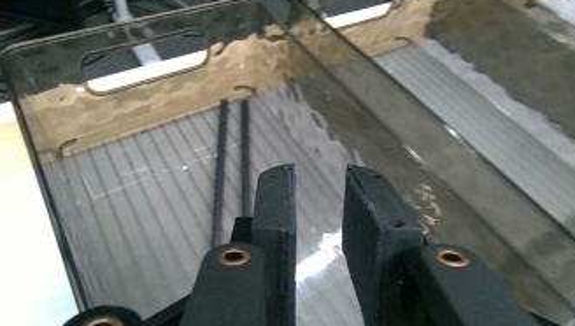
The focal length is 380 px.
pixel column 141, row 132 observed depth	27 centimetres
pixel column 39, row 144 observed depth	17 centimetres
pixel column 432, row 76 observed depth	35 centimetres
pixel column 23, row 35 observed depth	134 centimetres
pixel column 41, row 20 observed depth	124 centimetres
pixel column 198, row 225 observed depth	23 centimetres
